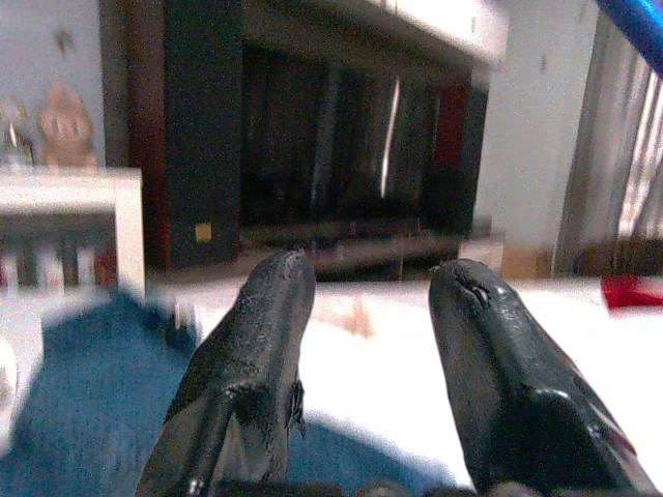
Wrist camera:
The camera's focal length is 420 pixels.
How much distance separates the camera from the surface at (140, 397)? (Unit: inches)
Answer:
~8.2 inches
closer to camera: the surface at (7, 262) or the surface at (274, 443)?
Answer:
the surface at (274, 443)
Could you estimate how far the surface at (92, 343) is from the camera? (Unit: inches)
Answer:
~9.9 inches
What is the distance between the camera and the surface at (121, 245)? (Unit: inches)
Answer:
~39.2 inches
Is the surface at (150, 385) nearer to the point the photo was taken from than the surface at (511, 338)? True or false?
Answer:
false
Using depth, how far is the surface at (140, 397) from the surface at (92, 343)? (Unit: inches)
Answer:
~2.6 inches
